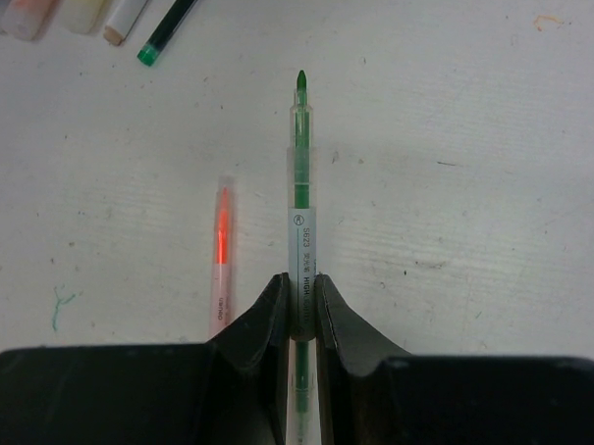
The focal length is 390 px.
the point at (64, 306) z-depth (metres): 0.23
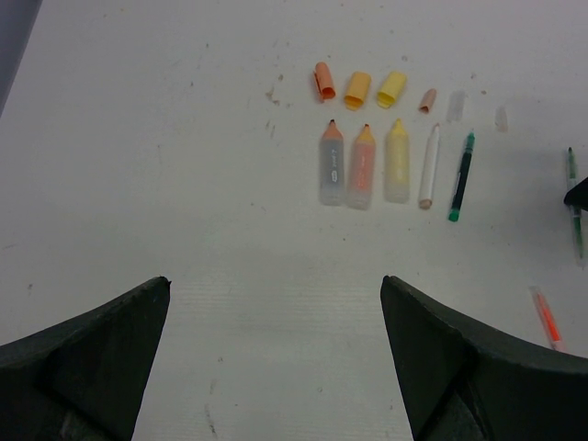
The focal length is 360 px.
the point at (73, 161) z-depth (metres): 0.38
